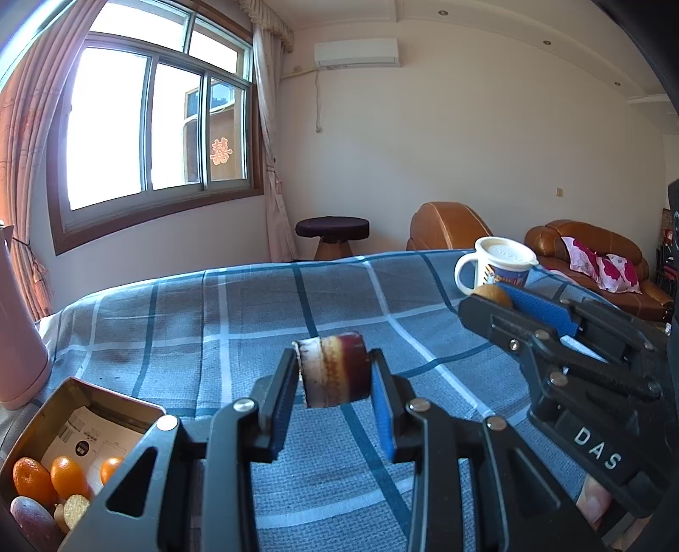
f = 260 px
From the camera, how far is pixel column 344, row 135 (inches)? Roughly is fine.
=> ~83 inches
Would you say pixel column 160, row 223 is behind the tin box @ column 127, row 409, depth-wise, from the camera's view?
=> Yes
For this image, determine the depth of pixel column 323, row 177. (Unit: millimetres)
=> ~2306 millimetres
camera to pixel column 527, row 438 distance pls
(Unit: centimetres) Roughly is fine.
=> ~14 centimetres
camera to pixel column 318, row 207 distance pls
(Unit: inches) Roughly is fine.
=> ~95 inches
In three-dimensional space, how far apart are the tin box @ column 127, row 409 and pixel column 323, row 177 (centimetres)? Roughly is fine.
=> ~246 centimetres
